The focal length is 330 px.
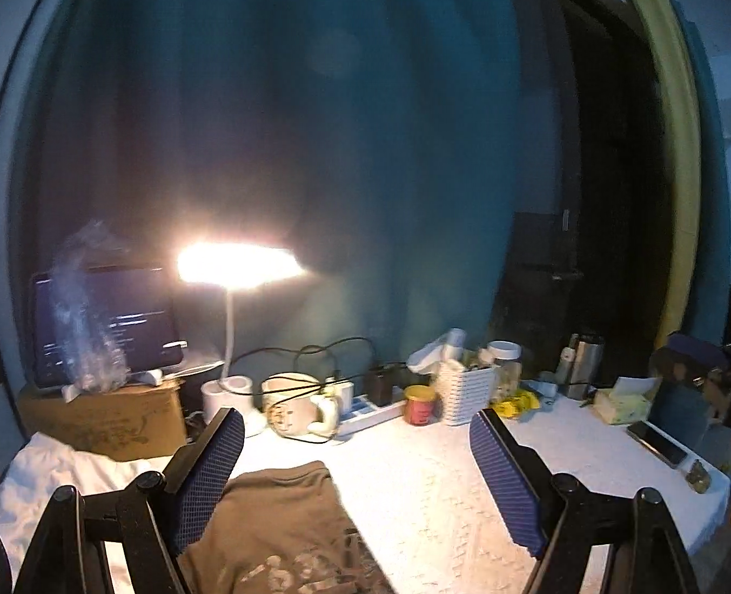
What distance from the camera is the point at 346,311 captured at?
540mm

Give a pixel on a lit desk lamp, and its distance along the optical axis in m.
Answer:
(239, 265), 0.386 m

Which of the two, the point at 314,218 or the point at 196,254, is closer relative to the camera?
the point at 196,254

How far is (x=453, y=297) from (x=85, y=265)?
23.54 inches

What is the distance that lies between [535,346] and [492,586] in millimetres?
689

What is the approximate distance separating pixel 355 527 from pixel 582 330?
2.099 ft

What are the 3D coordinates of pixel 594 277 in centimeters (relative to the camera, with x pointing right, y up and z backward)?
(61.7, 6.5, -74.0)

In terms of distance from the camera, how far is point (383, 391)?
1.870 feet

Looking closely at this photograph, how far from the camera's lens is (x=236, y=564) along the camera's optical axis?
222 millimetres

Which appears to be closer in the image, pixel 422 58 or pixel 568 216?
pixel 422 58

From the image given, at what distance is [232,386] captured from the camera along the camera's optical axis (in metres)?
0.500

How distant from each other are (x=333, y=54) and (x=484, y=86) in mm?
256

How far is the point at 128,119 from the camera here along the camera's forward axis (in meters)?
0.355

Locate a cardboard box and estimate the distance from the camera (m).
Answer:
[106,421], 0.308 m

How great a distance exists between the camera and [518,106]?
0.475m

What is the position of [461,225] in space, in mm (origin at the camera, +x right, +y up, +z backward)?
(163, 123, -540)

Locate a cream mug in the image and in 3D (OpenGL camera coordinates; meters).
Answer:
(295, 411), at (-0.109, -0.177, -0.486)

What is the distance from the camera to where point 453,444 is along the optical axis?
50.7 cm

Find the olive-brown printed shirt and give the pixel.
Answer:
[295, 562]

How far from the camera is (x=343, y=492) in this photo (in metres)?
0.379

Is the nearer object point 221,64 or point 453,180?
point 221,64

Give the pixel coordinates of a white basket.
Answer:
(468,394)
